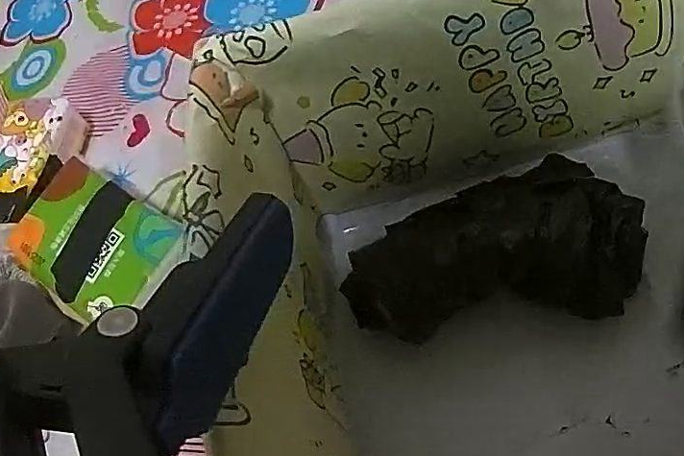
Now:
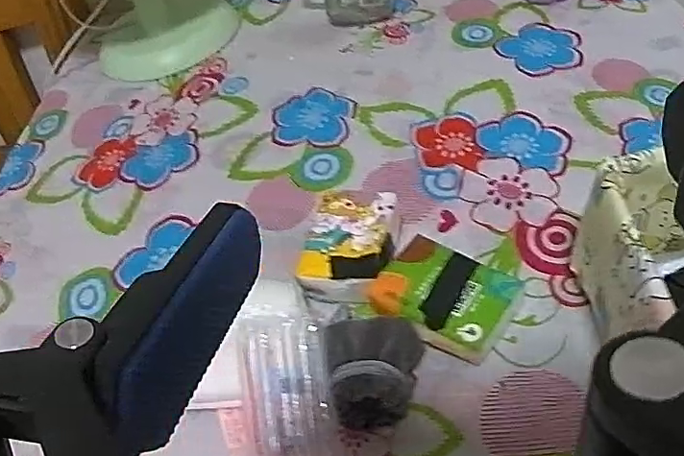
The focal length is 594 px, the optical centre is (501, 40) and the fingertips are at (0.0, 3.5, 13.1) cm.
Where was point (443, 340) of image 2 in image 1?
[77, 317]
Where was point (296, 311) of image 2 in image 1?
out of view
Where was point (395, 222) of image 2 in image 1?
[70, 137]
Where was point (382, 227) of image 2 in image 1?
[46, 147]
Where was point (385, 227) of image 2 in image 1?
[49, 147]
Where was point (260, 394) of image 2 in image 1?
out of view
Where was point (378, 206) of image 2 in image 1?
[48, 119]
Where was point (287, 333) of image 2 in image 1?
out of view
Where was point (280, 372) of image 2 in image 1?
out of view
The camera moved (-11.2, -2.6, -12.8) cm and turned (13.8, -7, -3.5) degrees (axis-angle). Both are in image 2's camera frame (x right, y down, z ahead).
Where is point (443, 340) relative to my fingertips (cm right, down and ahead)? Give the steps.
Same point in image 1: (77, 317)
Lens distortion: too large to triangulate
Depth by eye ~ 27.5 cm
Right of the camera ~ -3.0 cm
Down from the camera ~ 15.3 cm
Offset = (right, down, depth) - fingertips = (-3.0, 15.3, 27.5) - (0.0, 3.5, 13.1) = (-3.0, 11.8, 14.4) cm
Between the fingers? no
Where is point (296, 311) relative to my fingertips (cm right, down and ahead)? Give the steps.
Same point in image 1: out of view, so can't triangulate
Depth by eye ~ 26.9 cm
Right of the camera ~ -10.5 cm
Down from the camera ~ 13.9 cm
Offset = (right, down, depth) - fingertips = (-10.5, 13.9, 26.9) - (0.0, 3.5, 13.1) = (-10.5, 10.4, 13.8) cm
Between the fingers? no
